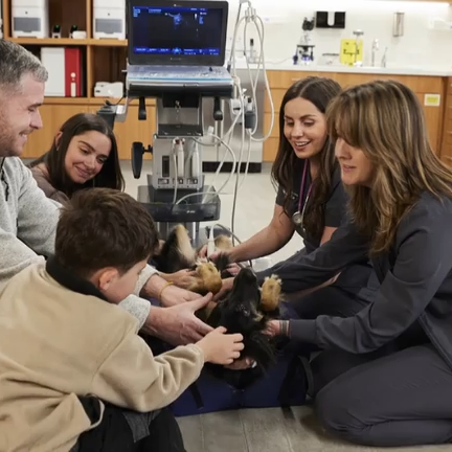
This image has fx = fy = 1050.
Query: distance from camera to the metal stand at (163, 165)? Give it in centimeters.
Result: 386.1 centimeters
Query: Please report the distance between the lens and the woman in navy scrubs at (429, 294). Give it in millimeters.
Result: 2541 millimeters
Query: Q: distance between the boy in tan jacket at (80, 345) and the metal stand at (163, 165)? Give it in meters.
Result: 1.746 meters
